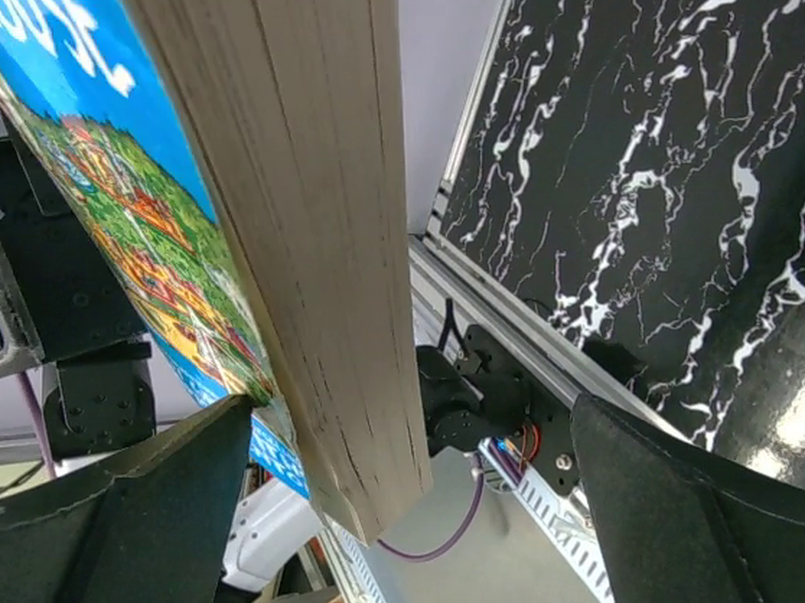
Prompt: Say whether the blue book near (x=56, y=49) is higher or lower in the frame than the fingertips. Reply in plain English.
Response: In the frame, the blue book near (x=56, y=49) appears higher than the fingertips.

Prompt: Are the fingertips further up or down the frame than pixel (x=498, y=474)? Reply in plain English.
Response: The fingertips are further up in the frame.

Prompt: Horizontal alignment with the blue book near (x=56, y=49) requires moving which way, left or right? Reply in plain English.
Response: To bring the tool in line with the blue book near (x=56, y=49), nudge it left.

